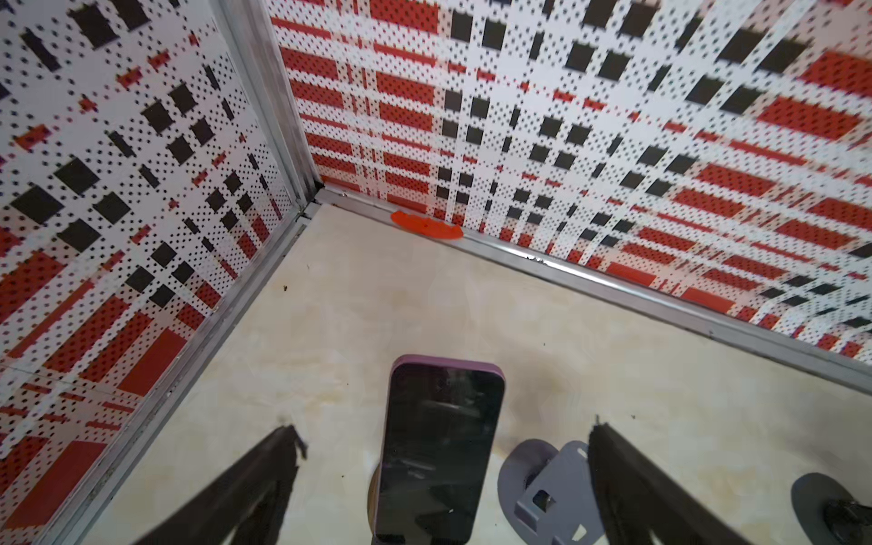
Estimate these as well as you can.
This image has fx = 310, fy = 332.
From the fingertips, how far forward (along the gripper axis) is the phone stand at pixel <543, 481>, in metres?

0.089

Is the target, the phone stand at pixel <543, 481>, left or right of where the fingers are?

right

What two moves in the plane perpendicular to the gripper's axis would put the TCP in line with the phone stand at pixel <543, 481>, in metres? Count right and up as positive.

(0.085, -0.170)

